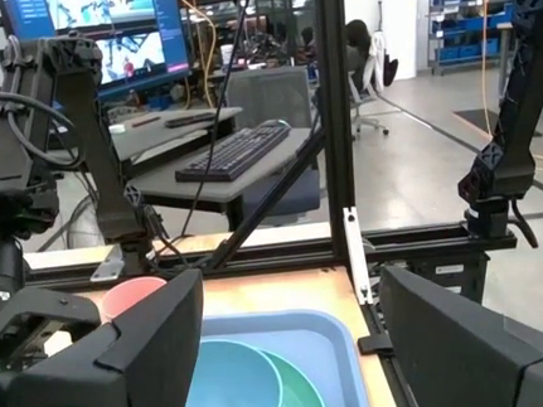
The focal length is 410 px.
Q1. Which of these two is further from the camera: pixel (29, 4), pixel (168, 85)?
A1. pixel (168, 85)

Q2. Which of these two is further from the camera: pixel (513, 361), pixel (141, 124)?
A2. pixel (141, 124)

Q3. Which of these two is further from the camera: pixel (20, 90), pixel (474, 284)?
A3. pixel (474, 284)

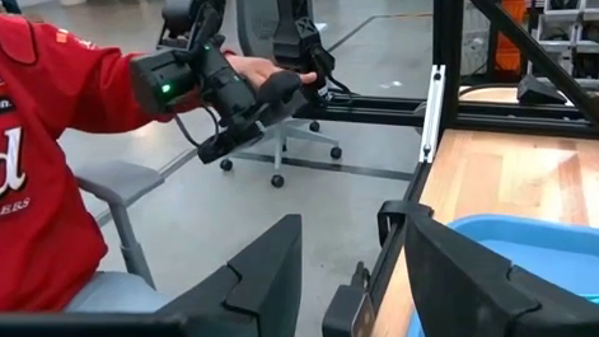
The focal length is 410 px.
Q4. Which of these two is further from the camera: pixel (571, 47), pixel (366, 20)?
A4. pixel (366, 20)

Q5. Which of these two is further from the camera: pixel (330, 268), pixel (38, 149)?
A5. pixel (330, 268)

Q6. Which of these two is further from the camera: pixel (415, 333), pixel (588, 247)?
A6. pixel (588, 247)

